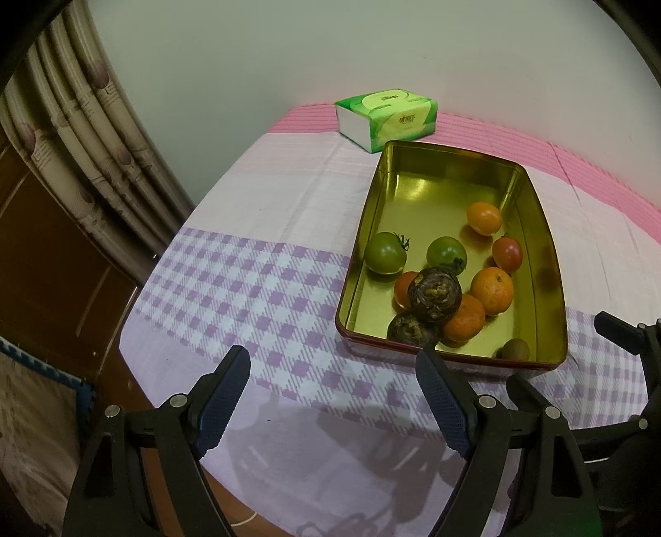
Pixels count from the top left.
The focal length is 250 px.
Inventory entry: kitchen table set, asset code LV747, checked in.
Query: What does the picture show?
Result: It shows a gold tin of mixed fruit and vegetables on a cloth-covered table, with a green tissue pack behind it and black grippers in front.
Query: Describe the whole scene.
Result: A gold rectangular tin holding orange, red, green and dark round produce sits on a table with a purple checked and pink-edged cloth. A green and white tissue pack lies behind it near a pale wall, and patterned curtains hang at the left. Black gripper jaws reach in from the bottom of the view.
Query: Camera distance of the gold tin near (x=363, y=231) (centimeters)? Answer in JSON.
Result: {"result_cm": 20.7}
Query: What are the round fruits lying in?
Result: In the gold tin.
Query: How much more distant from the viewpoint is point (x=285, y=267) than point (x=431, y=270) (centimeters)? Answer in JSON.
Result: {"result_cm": 8.1}
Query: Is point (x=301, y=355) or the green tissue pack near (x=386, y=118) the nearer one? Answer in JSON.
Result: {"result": "point (x=301, y=355)"}
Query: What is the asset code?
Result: The asset code is LV747.
